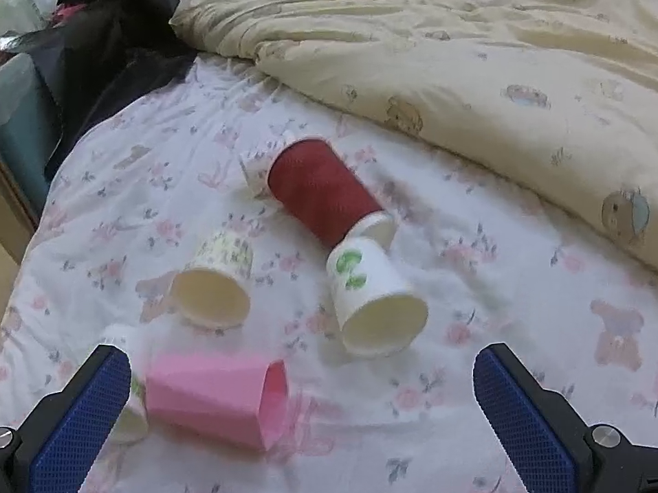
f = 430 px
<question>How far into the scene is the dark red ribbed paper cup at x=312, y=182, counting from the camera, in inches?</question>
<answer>15.9</answer>
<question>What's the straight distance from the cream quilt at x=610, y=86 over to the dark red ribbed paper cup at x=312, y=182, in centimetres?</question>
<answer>39.5</answer>
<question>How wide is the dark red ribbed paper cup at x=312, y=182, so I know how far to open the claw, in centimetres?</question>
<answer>7.3</answer>
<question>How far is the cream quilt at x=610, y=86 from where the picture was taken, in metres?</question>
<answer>0.399</answer>
